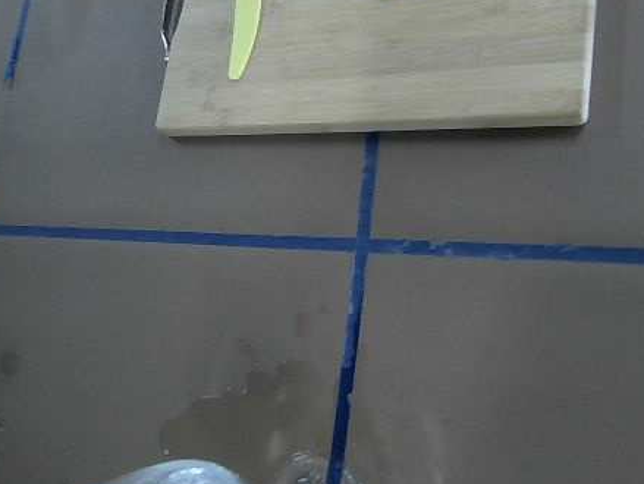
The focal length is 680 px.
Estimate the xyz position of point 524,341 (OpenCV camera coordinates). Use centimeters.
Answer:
(12.2, 6.0, 41.3)

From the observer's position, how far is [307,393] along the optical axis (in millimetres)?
464

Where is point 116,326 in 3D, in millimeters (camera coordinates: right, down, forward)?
(-166, 68, 547)

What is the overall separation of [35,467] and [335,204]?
327 mm

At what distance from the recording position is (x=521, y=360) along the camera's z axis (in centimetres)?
41.1

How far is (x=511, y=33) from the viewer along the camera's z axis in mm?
442

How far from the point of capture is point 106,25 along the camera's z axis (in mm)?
630

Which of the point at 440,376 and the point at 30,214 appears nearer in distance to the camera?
the point at 440,376

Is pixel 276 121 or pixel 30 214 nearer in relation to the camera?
pixel 276 121

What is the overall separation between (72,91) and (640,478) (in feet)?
1.81

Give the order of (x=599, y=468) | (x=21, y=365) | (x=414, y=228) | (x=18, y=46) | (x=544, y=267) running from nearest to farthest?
(x=599, y=468)
(x=544, y=267)
(x=414, y=228)
(x=21, y=365)
(x=18, y=46)

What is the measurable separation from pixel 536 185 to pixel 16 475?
0.47 metres

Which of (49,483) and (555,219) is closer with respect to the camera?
(555,219)

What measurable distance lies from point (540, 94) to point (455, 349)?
168 mm

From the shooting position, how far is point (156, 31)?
60.1 centimetres

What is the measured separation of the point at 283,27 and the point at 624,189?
0.27 meters

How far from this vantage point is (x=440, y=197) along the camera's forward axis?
45.5 centimetres

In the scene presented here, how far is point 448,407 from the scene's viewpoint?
42.3cm

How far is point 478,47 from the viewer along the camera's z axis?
449 mm

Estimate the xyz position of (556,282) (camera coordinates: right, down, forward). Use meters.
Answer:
(0.142, 0.024, 0.412)

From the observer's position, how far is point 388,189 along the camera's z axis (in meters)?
0.47

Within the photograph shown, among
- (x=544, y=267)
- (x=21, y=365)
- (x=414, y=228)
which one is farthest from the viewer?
(x=21, y=365)

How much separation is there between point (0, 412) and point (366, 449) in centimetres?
33.6
